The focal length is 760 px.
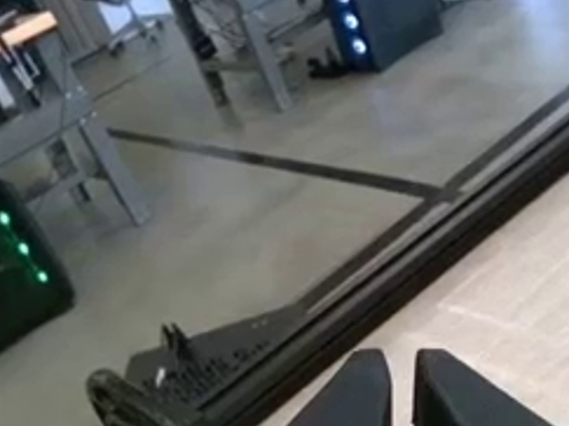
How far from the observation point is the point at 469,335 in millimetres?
354

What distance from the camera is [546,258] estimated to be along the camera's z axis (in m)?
0.386

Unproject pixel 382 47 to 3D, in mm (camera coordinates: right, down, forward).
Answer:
(413, -680, 3165)

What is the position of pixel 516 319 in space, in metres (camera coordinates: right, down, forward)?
(0.110, 0.051, 0.351)

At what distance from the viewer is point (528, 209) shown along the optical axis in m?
0.438

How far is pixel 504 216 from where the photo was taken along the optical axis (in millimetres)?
434

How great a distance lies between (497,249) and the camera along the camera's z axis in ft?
1.356

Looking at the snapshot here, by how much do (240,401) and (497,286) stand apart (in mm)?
144

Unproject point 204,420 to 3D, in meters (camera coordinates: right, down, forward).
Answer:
(-0.034, 0.091, 0.330)

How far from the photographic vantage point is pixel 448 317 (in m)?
0.374

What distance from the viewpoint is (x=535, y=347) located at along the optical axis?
12.94 inches

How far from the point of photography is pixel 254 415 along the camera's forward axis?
34.0cm

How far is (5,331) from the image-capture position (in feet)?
7.683
